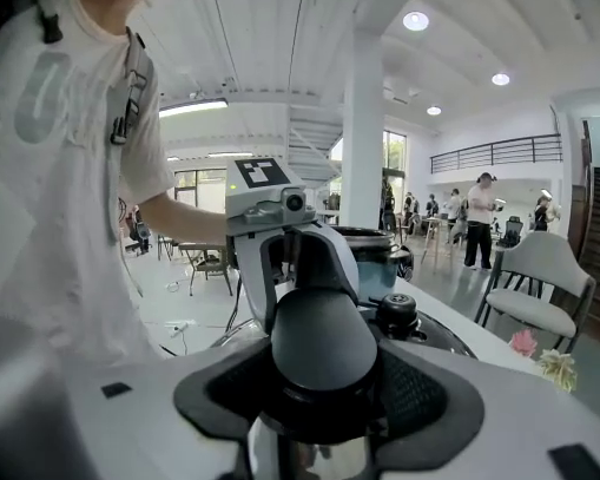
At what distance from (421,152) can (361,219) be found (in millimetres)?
7045

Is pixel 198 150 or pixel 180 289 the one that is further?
pixel 198 150

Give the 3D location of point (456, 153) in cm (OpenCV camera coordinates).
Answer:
(560.1, -336.1, 475.6)

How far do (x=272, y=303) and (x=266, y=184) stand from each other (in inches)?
5.05

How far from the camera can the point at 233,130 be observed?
3903 mm

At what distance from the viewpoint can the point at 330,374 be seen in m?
0.060

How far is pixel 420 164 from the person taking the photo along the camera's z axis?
5.771 m

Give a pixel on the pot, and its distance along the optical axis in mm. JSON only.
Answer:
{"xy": [368, 255], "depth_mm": 284}

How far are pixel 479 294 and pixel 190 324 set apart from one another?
3.163 metres

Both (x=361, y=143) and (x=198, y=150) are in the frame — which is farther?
(x=198, y=150)

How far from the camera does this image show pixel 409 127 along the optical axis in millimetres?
5412

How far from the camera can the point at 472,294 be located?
1.441 m

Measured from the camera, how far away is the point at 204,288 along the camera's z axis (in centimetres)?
227.3

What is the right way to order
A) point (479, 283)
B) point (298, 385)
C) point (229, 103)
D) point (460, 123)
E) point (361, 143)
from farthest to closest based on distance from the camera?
point (460, 123) → point (229, 103) → point (479, 283) → point (361, 143) → point (298, 385)

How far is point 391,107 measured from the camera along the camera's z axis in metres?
4.777

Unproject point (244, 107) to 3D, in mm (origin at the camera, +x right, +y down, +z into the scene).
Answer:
(-1091, -2465, 2947)

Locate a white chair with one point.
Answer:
(545,271)

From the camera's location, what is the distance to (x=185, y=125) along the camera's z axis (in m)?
3.380

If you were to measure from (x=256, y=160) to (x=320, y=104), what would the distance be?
3100 millimetres
